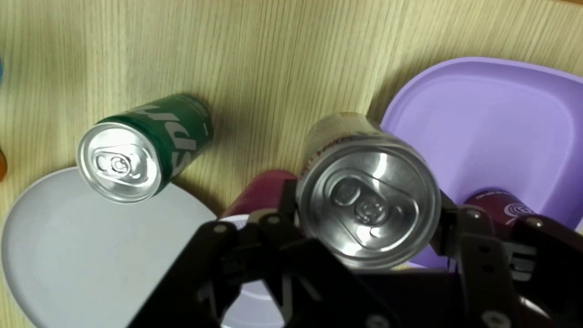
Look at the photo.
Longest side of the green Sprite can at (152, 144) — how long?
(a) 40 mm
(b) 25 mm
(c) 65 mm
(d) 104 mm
d
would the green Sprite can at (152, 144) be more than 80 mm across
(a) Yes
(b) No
b
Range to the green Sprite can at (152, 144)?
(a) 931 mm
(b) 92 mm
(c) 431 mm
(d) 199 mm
d
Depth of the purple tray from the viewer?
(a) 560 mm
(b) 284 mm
b
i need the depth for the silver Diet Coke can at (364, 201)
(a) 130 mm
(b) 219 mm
a
